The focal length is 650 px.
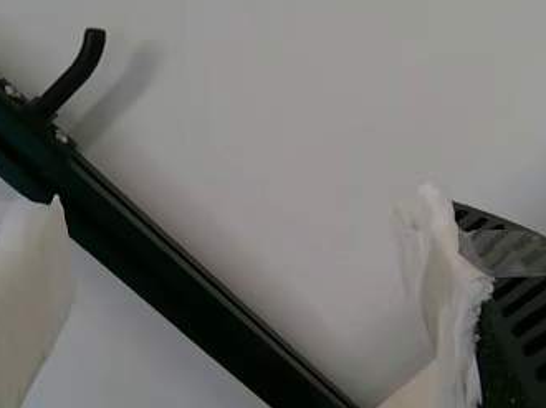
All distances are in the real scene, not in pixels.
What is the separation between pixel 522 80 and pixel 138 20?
12.10 inches

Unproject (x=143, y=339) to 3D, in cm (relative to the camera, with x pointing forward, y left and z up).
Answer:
(55.9, 11.2, -11.7)

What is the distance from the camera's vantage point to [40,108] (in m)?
0.46

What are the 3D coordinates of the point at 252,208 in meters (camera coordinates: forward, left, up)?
(0.533, 0.017, -0.004)

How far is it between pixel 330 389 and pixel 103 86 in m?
0.32

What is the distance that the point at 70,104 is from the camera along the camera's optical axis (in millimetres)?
499

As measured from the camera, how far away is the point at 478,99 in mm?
523

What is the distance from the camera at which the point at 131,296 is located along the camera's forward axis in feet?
1.79

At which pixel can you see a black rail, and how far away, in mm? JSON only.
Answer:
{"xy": [119, 227], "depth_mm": 482}

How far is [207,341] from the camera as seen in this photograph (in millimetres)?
512

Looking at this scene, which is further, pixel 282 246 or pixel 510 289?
pixel 282 246

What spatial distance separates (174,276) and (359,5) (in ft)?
0.83

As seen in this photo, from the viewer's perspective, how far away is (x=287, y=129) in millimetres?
518

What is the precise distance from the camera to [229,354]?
517mm

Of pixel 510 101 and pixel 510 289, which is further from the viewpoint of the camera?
pixel 510 101

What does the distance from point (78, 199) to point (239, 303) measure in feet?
0.52

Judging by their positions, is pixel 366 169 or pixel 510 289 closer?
pixel 510 289

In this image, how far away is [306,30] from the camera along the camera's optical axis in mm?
498
